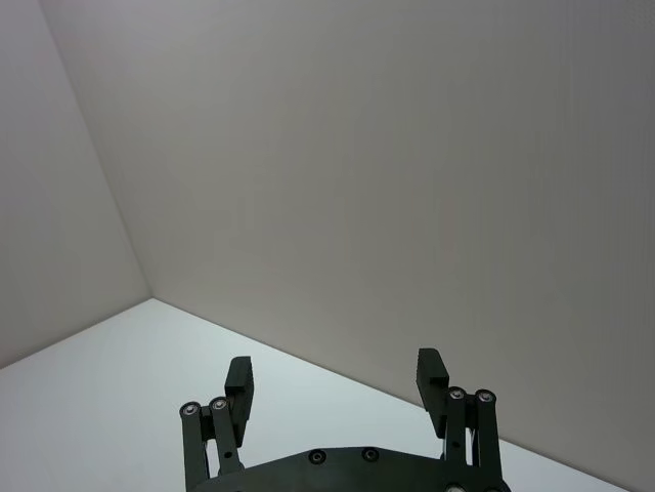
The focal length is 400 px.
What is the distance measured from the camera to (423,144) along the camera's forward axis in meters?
0.327

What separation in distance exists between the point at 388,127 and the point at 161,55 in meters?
0.364

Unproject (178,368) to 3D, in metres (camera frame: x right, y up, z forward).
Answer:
(-0.220, -0.184, 0.604)

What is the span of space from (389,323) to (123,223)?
68.8 cm

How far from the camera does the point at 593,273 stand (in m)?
0.276

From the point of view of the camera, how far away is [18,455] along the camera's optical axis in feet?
1.686

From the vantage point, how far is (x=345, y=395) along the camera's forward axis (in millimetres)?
494

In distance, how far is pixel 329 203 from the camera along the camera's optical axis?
0.429 metres

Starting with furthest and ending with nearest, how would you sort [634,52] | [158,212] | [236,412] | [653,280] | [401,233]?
[158,212], [401,233], [653,280], [634,52], [236,412]

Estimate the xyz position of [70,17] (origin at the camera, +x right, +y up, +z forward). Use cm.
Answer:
(-43.0, 38.6, 67.5)

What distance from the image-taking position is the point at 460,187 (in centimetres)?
32.0

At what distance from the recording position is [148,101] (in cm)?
60.4

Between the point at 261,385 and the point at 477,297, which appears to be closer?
the point at 477,297

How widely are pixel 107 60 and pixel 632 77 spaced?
0.700 meters

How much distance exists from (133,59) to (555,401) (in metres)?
0.670

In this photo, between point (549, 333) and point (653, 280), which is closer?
point (653, 280)

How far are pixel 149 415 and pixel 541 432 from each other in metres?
0.461

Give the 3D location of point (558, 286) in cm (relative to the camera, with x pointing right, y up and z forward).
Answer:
(17.3, -3.0, 29.6)

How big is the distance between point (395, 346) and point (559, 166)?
9.99 inches

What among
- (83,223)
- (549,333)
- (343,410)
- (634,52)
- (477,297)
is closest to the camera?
(634,52)

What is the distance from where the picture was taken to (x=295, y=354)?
0.586 meters

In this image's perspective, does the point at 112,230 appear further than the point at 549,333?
Yes

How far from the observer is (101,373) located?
0.641 meters
